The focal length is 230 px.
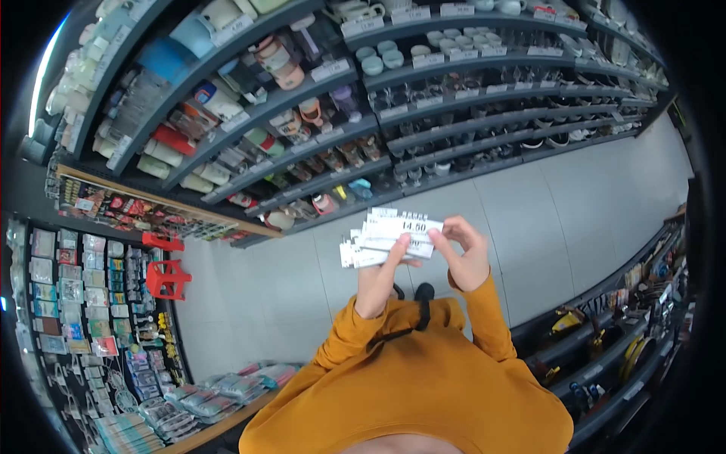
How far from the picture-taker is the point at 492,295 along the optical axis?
0.923 feet

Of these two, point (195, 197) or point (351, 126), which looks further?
point (195, 197)

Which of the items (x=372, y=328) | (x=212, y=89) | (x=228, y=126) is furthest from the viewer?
(x=228, y=126)

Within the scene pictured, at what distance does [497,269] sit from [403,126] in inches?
42.60

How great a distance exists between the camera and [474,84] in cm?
65.0

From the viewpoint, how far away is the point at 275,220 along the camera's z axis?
1432mm

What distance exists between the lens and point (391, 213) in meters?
0.288

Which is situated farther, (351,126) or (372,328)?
(351,126)

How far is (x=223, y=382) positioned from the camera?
3.327ft

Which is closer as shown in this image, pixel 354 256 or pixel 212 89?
pixel 354 256

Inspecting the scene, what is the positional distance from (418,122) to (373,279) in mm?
795

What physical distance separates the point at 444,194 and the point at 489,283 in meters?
1.265

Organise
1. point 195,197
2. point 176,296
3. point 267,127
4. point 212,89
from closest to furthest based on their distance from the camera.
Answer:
point 212,89, point 267,127, point 195,197, point 176,296

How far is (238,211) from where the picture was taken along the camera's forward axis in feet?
4.290

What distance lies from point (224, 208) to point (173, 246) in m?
1.709

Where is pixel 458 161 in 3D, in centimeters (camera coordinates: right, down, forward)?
(64.0, -41.6, 122.0)

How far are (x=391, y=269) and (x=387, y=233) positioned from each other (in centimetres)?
4.5

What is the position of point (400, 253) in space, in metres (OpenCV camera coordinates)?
(0.064, 0.027, 0.292)

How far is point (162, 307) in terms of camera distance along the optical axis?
2077 millimetres

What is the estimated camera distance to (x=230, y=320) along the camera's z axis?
192.8 centimetres

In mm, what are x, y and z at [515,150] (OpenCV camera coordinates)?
(1090, -533, 1169)

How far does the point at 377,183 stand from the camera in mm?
1416

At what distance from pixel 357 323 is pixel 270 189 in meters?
1.019
